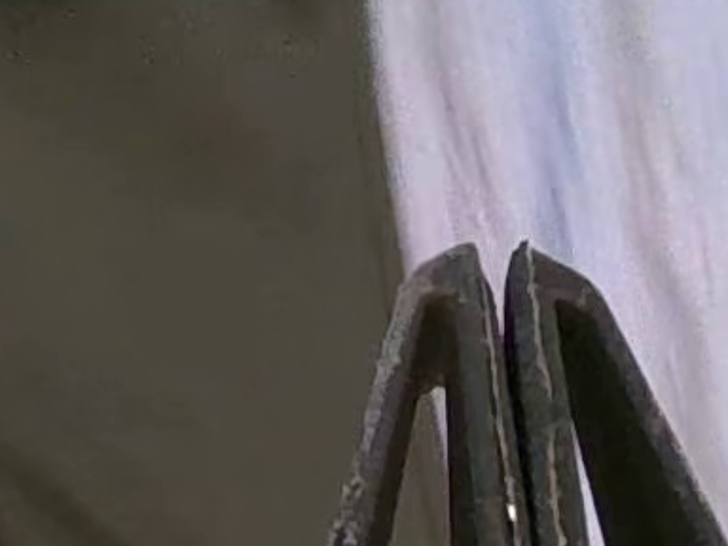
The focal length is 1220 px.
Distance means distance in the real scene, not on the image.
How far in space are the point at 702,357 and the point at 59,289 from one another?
20.1 cm

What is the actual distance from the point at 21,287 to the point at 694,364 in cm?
21.0

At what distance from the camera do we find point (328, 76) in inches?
14.49

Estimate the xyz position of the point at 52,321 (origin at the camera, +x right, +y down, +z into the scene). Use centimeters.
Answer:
(-9.4, 1.5, 36.6)

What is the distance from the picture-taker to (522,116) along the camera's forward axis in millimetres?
376

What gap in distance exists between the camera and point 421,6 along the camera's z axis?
1.218 feet

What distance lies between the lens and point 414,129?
1.216ft

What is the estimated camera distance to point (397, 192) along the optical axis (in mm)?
369

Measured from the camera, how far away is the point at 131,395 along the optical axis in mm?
369

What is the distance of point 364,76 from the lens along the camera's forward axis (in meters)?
0.369

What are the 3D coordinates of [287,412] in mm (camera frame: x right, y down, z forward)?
(-24, 43, 371)

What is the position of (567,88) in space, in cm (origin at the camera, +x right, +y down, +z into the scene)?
(6.3, -5.7, 37.7)

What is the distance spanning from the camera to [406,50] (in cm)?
37.0

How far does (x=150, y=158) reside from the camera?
0.366 metres
